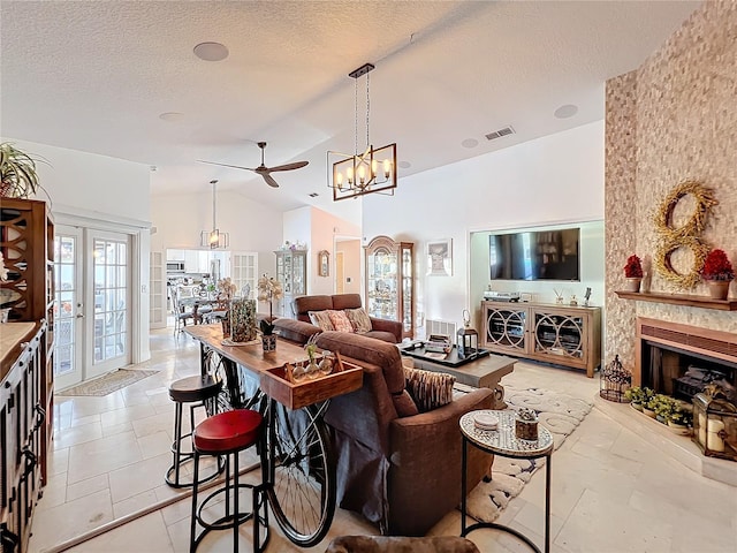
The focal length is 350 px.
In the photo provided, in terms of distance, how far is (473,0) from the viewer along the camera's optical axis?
2.54 m

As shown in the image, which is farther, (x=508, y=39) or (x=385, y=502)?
(x=508, y=39)

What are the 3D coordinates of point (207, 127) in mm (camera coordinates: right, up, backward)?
(-1965, 1824, -4285)

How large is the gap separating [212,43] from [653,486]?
4.47 metres

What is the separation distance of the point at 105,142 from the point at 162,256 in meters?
4.49

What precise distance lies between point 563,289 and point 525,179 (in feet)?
5.73

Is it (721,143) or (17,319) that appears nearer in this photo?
(17,319)

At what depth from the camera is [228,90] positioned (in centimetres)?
345

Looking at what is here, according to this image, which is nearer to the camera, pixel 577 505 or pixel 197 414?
pixel 577 505

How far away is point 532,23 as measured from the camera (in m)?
2.76

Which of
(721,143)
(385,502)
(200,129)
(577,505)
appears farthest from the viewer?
(200,129)

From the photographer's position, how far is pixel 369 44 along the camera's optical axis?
2936 millimetres

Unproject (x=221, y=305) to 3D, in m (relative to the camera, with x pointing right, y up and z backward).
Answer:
(-3.17, -0.63, -7.56)

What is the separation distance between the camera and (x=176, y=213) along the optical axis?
332 inches

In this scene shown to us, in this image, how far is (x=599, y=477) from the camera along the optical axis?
2.45 m

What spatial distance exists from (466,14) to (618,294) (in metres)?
2.89

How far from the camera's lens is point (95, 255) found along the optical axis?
4.63 m

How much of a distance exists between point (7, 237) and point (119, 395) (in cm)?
250

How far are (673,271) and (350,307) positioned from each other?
393 centimetres

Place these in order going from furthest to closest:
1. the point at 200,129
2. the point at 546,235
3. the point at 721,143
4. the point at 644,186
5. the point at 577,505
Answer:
the point at 546,235
the point at 200,129
the point at 644,186
the point at 721,143
the point at 577,505

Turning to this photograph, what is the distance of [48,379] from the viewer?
2723mm

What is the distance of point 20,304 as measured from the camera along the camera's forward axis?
7.16ft

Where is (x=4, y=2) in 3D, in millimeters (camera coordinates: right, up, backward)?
(-2193, 1646, -2107)
